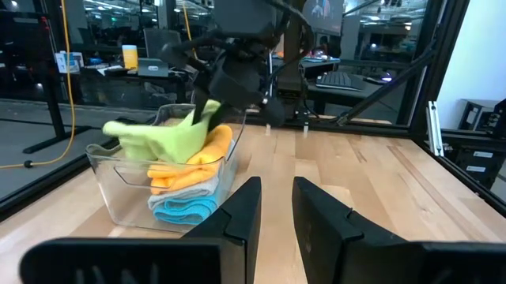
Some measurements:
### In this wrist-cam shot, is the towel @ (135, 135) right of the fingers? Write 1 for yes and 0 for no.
0

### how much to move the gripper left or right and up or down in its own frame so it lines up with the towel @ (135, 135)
To center the towel @ (135, 135) on the tool axis, the gripper moves 6.5 inches left and 1.8 inches down.

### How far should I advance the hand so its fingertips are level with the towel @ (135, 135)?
The remaining forward travel before the fingers are even with the towel @ (135, 135) is 8.4 inches.

